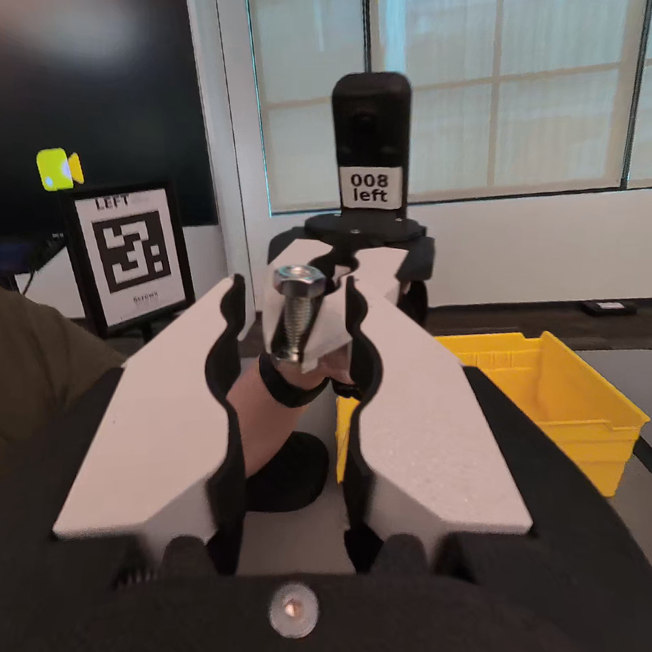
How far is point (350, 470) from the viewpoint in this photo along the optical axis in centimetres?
7.7

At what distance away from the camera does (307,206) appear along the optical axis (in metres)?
2.933

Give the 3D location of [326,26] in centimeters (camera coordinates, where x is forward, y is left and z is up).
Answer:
(256.0, 0.9, 184.6)

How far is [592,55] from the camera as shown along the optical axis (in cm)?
251.4

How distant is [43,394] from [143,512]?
0.395 meters

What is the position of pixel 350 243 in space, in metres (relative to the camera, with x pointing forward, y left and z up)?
(0.247, -0.013, 0.048)

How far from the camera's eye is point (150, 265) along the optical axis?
0.922m

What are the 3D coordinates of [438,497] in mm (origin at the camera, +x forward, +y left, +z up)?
(69, -17, -27)

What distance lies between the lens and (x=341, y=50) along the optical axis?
2599 millimetres

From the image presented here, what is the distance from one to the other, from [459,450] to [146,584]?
0.173ft

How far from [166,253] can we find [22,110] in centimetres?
98.3

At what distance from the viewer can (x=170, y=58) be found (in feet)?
4.265

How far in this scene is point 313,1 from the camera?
2517 millimetres

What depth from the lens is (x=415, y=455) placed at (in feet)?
0.246

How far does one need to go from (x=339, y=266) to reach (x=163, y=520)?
20.9cm

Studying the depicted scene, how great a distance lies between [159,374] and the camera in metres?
0.090

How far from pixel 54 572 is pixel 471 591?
0.179 ft
